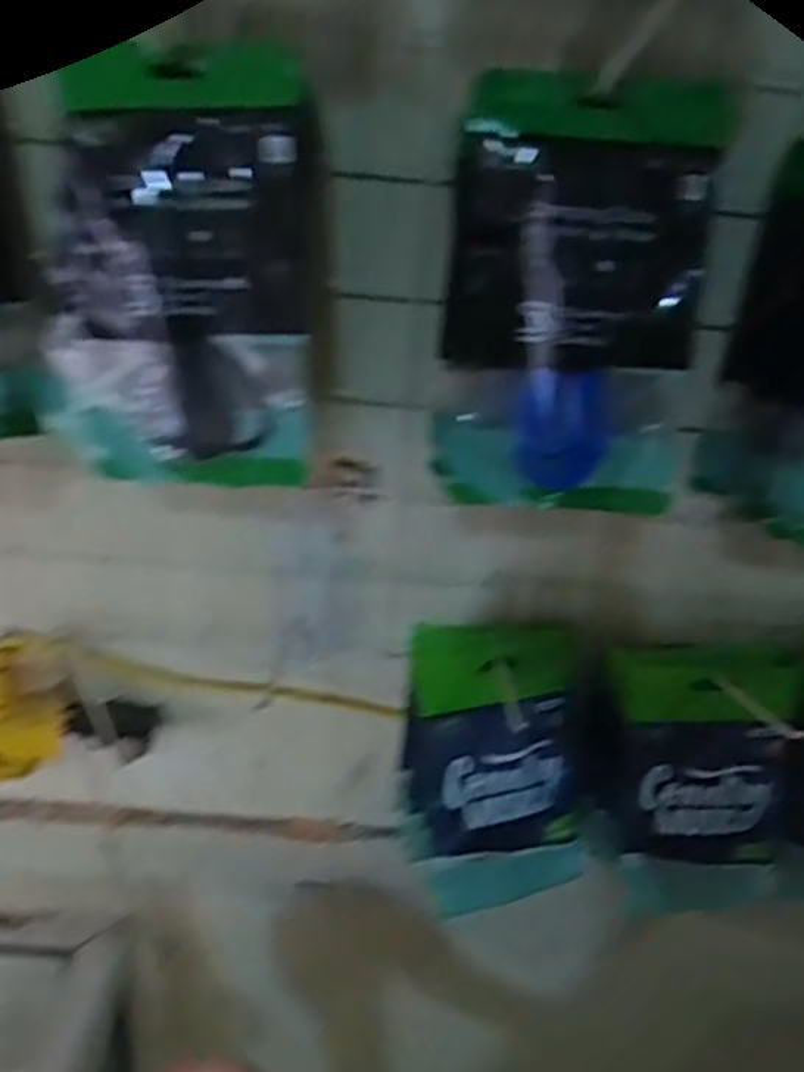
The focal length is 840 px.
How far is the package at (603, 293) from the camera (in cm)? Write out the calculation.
Endpoints: (584, 75), (549, 505)
Real span ≈ 20.4 cm
Apparent span = √((584 - 549)² + (505 - 75)²) = 431 px
Depth = focal length · real span / apparent span = 840 · 20.4 / 431 = 39.8 cm
